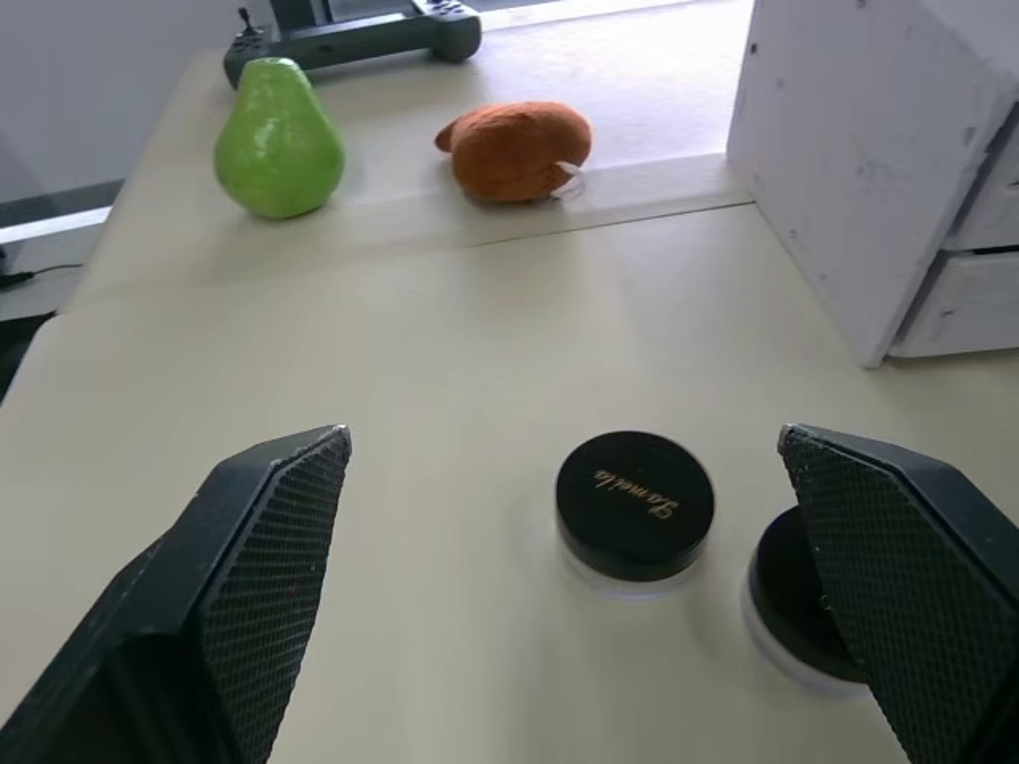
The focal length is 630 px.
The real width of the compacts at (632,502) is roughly 5.0 cm.
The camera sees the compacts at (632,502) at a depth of 20.3 cm.
